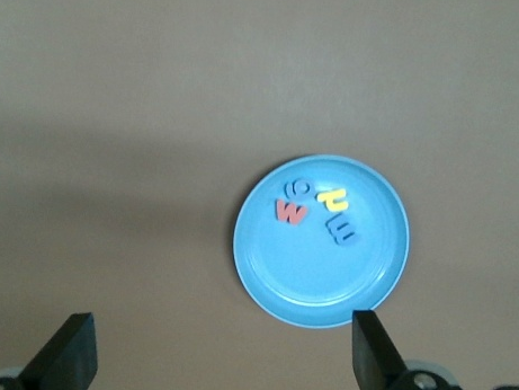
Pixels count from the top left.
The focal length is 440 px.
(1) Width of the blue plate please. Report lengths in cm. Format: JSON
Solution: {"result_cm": 19.5}
